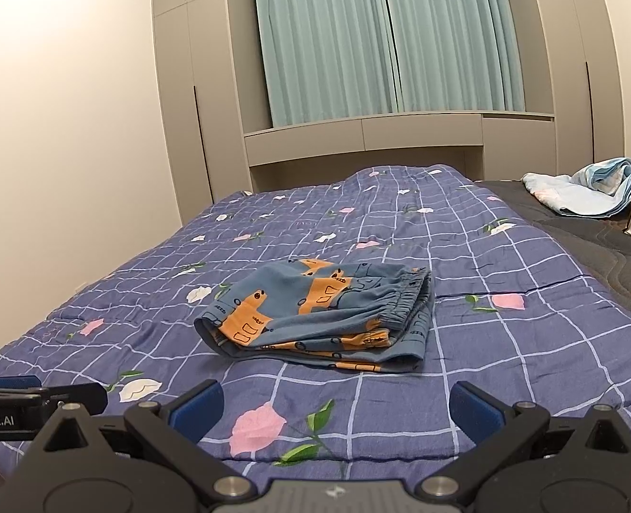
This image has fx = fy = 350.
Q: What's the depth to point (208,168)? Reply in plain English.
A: About 2.09 metres from the camera.
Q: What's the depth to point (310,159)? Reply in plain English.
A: About 2.07 metres from the camera.
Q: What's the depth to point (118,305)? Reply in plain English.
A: About 0.54 metres from the camera.
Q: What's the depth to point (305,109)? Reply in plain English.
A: About 2.31 metres from the camera.
